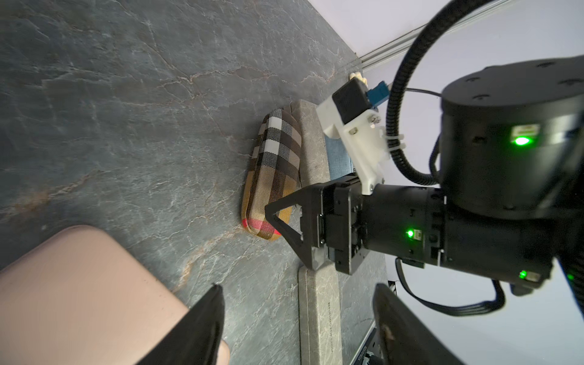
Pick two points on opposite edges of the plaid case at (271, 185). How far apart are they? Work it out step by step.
Physical size ≈ 15.9 cm
Edge pixels: (259, 236), (289, 114)
Size in the image = √((289 - 259)² + (236 - 114)²) = 126 px
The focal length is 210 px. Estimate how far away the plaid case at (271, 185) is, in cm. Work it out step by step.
Distance = focal length × physical size / size in the image = 210 × 15.9 / 126 = 26.5 cm
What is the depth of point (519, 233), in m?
0.100
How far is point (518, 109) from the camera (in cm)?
8.5
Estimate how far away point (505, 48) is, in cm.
52.4
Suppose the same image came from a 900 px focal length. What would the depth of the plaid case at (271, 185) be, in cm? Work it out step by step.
Distance = focal length × physical size / size in the image = 900 × 15.9 / 126 = 113.6 cm
